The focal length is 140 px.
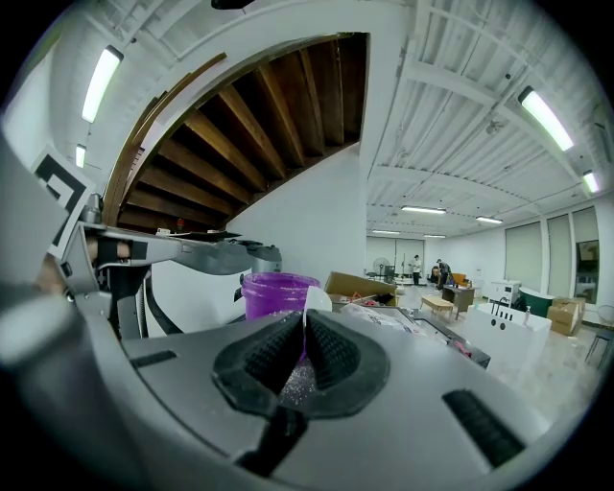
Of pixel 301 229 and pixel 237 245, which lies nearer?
pixel 237 245

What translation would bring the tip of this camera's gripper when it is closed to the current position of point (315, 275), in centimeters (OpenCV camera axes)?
(10.7, 35.0, 154.3)

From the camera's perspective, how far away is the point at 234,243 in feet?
2.108

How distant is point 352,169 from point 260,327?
1.876m

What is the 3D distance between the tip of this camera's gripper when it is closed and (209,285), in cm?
49.0

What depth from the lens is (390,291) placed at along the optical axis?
3.375 ft

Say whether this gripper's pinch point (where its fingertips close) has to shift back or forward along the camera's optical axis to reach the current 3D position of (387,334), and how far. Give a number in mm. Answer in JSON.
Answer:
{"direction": "back", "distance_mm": 41}

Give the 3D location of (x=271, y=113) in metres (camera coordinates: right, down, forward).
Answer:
(-0.264, -0.976, 0.883)

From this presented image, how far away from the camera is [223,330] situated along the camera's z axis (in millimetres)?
67

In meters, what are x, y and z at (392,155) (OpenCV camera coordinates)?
(1.297, -1.281, 1.807)

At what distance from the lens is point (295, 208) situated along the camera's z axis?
1677 millimetres

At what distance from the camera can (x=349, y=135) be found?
154.0 centimetres

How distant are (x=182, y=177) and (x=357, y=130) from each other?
192.0 cm

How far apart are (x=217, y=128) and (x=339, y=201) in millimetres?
1373

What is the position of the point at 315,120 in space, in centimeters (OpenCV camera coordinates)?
(7.7, -108.1, 107.7)

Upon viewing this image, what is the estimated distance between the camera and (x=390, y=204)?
3.465 m

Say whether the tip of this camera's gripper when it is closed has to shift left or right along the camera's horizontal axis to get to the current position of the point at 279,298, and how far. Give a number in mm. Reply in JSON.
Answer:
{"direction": "left", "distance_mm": 38}

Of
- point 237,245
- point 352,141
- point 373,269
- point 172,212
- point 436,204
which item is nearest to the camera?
point 237,245

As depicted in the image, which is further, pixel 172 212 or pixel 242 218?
pixel 242 218

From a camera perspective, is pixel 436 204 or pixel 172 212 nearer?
pixel 172 212

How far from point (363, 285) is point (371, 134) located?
1518 mm

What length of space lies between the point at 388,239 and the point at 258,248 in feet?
15.222

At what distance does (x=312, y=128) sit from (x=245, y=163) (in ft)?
2.370

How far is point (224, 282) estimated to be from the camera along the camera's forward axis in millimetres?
510

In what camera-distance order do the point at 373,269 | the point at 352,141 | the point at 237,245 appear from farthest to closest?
the point at 373,269 → the point at 352,141 → the point at 237,245

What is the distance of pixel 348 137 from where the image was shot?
154.6 cm

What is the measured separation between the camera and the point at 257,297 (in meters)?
0.238
